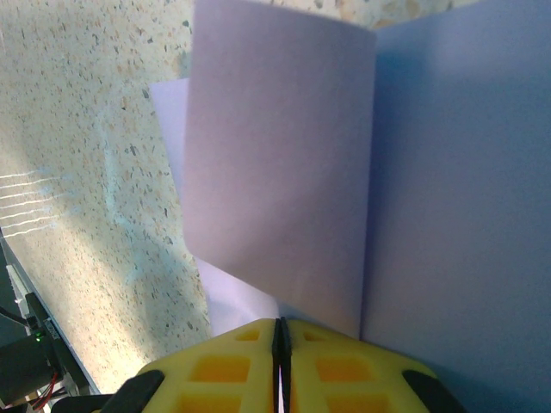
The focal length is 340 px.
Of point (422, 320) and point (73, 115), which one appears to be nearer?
point (422, 320)

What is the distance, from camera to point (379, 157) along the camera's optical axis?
6.3cm

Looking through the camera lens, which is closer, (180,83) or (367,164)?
(367,164)

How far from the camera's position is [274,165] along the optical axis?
0.070 m

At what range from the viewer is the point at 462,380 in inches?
2.43

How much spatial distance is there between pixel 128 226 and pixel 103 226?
0.036 meters

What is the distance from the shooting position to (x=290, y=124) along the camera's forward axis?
0.217ft

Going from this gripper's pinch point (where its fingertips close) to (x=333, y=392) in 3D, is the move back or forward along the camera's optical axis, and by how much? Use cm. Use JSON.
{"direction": "back", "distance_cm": 3.6}

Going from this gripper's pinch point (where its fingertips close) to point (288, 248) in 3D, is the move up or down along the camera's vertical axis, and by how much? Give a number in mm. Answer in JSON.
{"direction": "up", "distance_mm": 26}

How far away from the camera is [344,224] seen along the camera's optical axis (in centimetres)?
7.0

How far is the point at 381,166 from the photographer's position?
62 mm

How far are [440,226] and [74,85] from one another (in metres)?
0.173

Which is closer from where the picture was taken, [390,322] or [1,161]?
[390,322]

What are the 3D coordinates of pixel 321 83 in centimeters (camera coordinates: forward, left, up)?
(6.2, -0.8, 2.3)

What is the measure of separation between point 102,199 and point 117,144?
4.3 centimetres

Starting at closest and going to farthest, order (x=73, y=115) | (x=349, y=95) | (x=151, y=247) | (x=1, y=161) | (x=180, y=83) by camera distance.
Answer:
(x=349, y=95)
(x=180, y=83)
(x=151, y=247)
(x=73, y=115)
(x=1, y=161)

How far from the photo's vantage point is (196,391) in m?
0.057

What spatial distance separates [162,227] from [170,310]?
4.0 cm

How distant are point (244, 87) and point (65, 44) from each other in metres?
0.135

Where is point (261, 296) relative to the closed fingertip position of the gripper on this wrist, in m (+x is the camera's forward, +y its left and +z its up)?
(0.005, 0.006, 0.010)

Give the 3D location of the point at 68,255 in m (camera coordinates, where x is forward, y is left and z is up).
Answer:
(0.259, 0.161, -0.035)

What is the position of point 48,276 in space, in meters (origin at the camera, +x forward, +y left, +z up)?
(0.352, 0.241, -0.070)

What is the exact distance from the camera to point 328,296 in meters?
0.077

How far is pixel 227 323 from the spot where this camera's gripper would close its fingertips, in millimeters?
29

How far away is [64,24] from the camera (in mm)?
150

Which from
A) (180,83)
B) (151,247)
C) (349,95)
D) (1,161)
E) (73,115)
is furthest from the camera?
(1,161)

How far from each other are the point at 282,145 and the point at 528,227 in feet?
0.143
